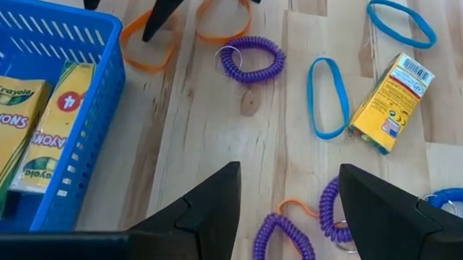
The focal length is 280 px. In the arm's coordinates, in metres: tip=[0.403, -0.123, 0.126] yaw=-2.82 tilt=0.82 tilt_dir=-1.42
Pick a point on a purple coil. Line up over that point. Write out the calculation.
Purple coil: at (284, 249)
Going straight down, the gripper lands at: (254, 220)
Offset right in the picture ≈ 0.022 m
Offset up in the picture ≈ -0.019 m
Picture right, in the arm's axes = (cos(yaw), sin(yaw)) = (cos(-2.82), sin(-2.82)) = (-0.949, -0.316)
Picture up, in the arm's axes = (-sin(yaw), cos(yaw)) = (0.316, -0.949)
Move = offset right × picture right + offset up × picture up = 0.022 × (-0.949, -0.316) + (-0.019) × (0.316, -0.949) = (-0.027, 0.011) m
Target = tip + move = (0.403, -0.123) + (-0.027, 0.011) = (0.376, -0.112) m
Distance to move = √((-0.027)² + 0.011²) = 0.029 m
Lined up before moving (within 0.02 m)? 0.029 ≥ 0.02, so no
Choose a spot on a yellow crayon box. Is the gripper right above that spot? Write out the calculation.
Yellow crayon box: at (392, 103)
Going straight down, the gripper lands at: (254, 220)
Offset right in the picture ≈ 0.112 m
Offset up in the picture ≈ 0.092 m
Picture right, in the arm's axes = (cos(yaw), sin(yaw)) = (cos(-2.82), sin(-2.82)) = (-0.949, -0.316)
Picture up, in the arm's axes = (-sin(yaw), cos(yaw)) = (0.316, -0.949)
Move = offset right × picture right + offset up × picture up = 0.112 × (-0.949, -0.316) + 0.092 × (0.316, -0.949) = (-0.077, -0.123) m
Target = tip + move = (0.403, -0.123) + (-0.077, -0.123) = (0.326, -0.246) m
Distance to move = √((-0.077)² + (-0.123)²) = 0.145 m
Lined up (within 0.02 m)? 0.145 ≥ 0.02, so no
